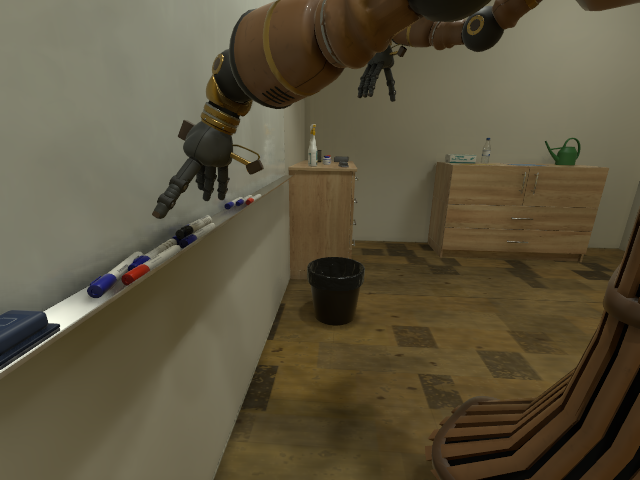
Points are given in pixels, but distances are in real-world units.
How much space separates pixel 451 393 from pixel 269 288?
3.102 ft

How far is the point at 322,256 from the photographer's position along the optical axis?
225.2cm

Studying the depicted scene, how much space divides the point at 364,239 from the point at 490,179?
49.13 inches

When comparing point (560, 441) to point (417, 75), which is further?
point (417, 75)

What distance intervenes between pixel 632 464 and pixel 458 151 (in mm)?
2853

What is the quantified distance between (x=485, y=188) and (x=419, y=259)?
782 mm

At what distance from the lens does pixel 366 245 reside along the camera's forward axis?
122.27 inches

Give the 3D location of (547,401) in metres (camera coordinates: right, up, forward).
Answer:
(0.440, -0.312, 0.613)

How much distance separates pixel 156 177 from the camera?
58.6 cm

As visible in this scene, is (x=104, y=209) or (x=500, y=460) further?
(x=500, y=460)

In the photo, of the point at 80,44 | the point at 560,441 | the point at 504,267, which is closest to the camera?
the point at 80,44

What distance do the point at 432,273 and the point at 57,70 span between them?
2.43 metres

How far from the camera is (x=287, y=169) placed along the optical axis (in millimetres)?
2087

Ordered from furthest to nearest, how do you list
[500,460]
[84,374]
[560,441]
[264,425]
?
[264,425], [500,460], [560,441], [84,374]

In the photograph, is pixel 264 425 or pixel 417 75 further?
pixel 417 75

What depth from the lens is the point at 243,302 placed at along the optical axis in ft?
3.90

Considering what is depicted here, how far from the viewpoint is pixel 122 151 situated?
493 mm

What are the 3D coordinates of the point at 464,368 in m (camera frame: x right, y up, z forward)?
(0.645, -0.573, 1.415)

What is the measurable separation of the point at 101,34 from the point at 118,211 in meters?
0.25

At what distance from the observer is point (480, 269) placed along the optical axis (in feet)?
8.35

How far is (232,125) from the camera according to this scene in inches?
20.38

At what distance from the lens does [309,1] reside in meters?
0.34

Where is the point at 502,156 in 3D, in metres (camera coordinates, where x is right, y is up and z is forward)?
(1.689, 0.773, 2.935)
